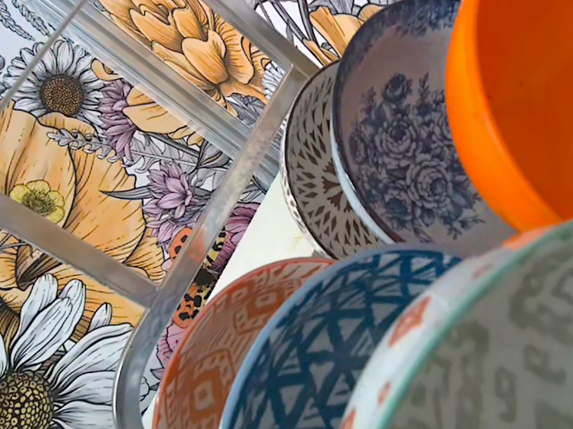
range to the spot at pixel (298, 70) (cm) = 32.1
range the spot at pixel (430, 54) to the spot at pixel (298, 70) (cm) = 9.9
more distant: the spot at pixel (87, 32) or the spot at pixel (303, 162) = spot at pixel (87, 32)
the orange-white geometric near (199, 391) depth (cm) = 21.7
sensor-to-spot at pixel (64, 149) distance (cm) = 74.0
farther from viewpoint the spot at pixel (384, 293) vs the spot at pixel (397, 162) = spot at pixel (397, 162)
